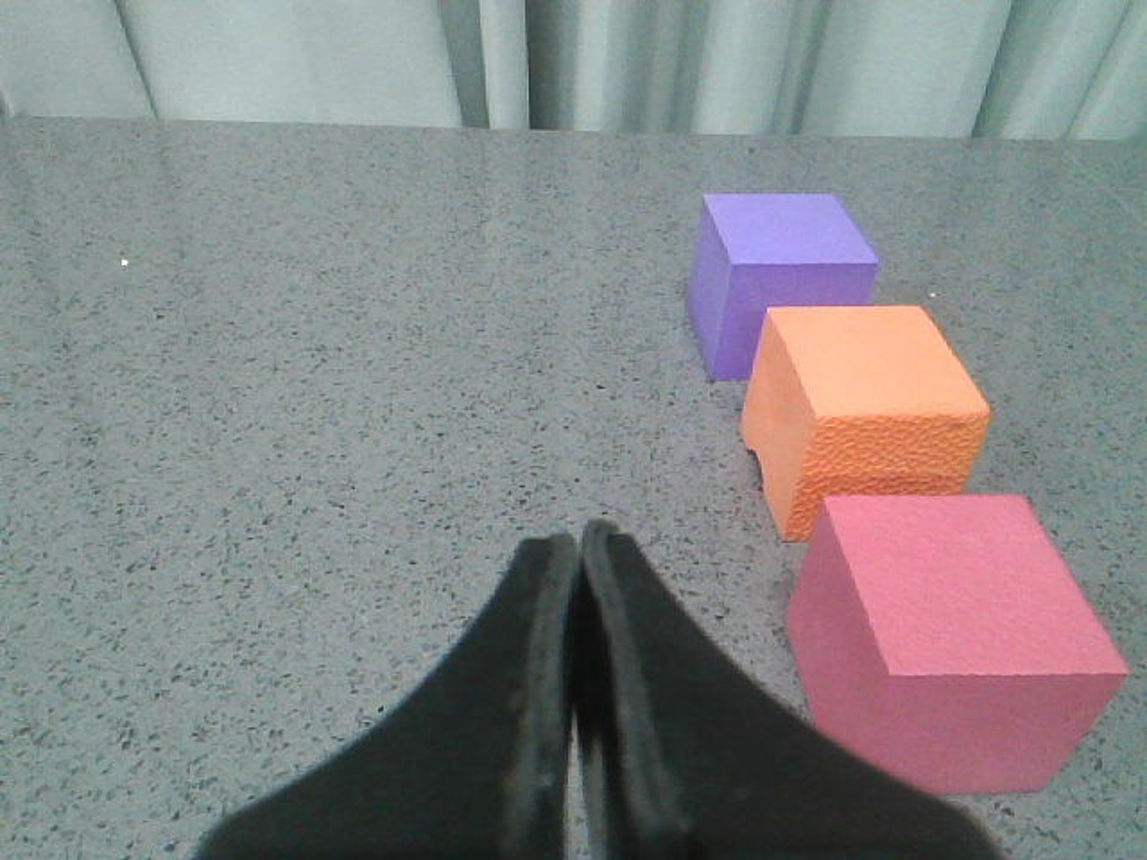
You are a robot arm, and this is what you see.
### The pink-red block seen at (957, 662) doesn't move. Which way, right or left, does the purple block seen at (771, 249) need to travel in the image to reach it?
right

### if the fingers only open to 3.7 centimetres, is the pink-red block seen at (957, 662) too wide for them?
yes

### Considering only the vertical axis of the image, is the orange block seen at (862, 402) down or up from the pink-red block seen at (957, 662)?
up

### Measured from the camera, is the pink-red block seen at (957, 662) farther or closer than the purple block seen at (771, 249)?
closer

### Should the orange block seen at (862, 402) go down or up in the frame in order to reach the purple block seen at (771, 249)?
up

